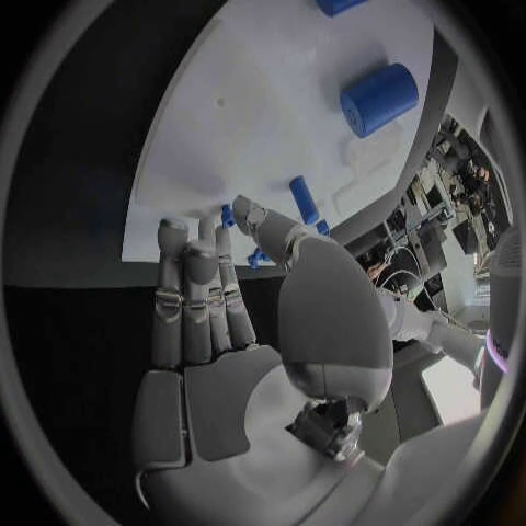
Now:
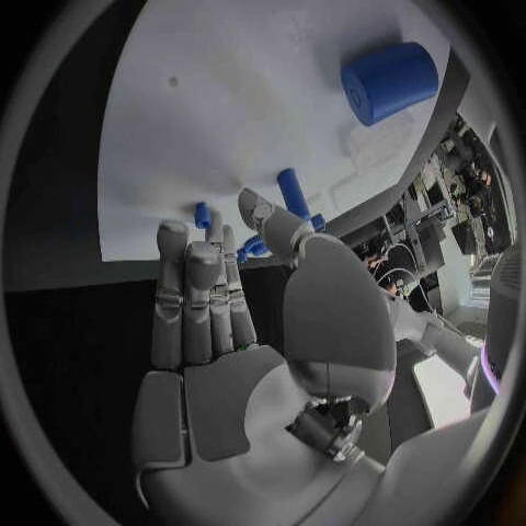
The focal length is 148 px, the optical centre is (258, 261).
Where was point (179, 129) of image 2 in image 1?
[217, 139]
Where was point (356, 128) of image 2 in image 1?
[353, 140]
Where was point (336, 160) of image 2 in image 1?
[338, 169]
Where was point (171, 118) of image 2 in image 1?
[213, 129]
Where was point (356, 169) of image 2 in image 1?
[355, 176]
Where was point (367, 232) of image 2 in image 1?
[370, 240]
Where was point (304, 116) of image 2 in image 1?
[311, 133]
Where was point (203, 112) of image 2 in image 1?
[237, 127]
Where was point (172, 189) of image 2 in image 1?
[203, 190]
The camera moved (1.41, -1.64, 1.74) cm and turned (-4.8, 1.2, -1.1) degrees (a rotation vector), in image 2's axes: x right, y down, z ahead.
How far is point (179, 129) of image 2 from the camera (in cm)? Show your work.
Match in image 1: (217, 139)
Lens distortion: too large to triangulate
Estimated depth ≈ 5.8 cm
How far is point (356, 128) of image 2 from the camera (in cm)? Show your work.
Match in image 1: (353, 140)
Lens distortion: too large to triangulate
Estimated depth ≈ 9.3 cm
